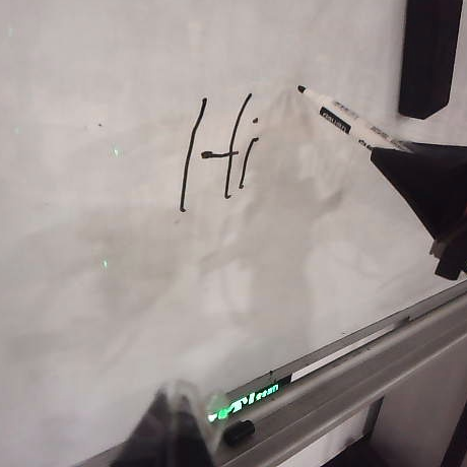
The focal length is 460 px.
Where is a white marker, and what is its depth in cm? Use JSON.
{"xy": [332, 111], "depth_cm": 34.2}
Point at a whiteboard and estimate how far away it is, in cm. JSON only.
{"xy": [53, 284], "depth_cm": 30.8}
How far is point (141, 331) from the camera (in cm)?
37.7
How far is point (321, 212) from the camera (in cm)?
46.5
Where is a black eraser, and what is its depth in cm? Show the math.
Location: (434, 7)
Edge pixels: (404, 45), (455, 50)
Size in the image = sqrt((455 - 404)^2 + (50 - 45)^2) = 51 px
Physical size ≈ 4.8 cm
Depth = focal length * physical size / size in the image = 460 * 4.8 / 51 = 43.3 cm
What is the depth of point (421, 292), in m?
0.72
